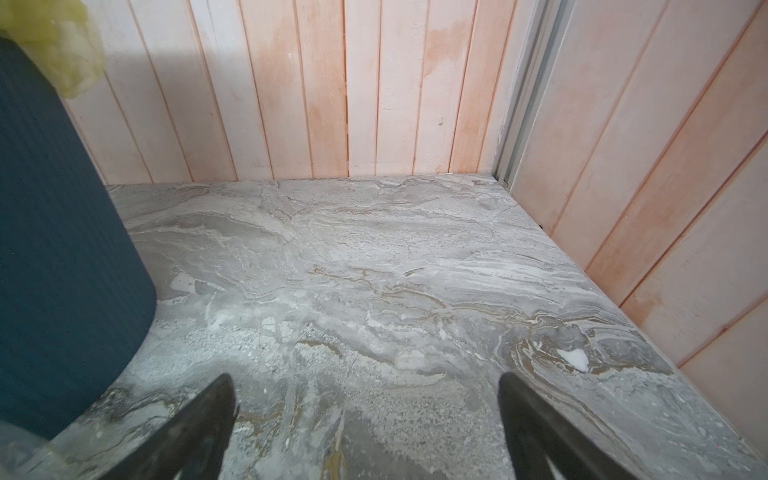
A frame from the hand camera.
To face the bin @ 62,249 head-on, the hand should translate 7.0 inches left and 0.4 inches up.
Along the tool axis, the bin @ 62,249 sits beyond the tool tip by 3.1 inches.
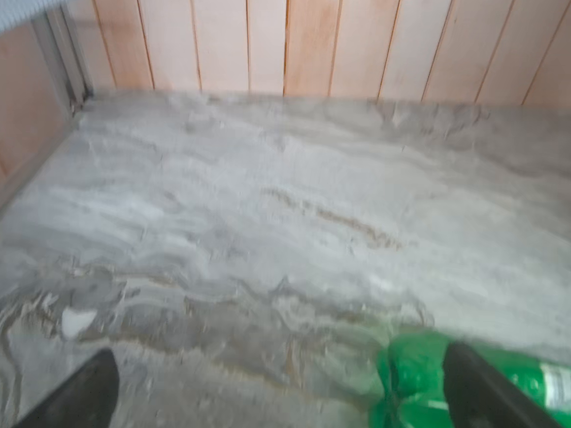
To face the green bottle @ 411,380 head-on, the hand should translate 2.3 inches right and 2.1 inches down.
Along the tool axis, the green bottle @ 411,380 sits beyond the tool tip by 1.2 inches.
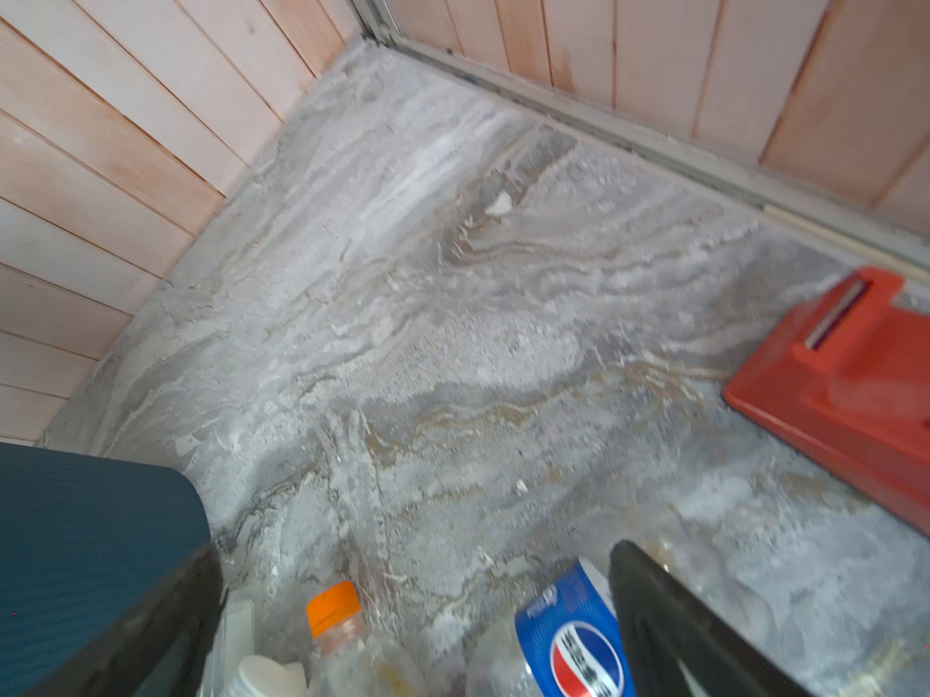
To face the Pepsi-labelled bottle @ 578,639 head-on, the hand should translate 2.7 inches right and 3.3 inches down.
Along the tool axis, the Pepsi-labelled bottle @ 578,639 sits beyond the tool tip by 1.1 inches.
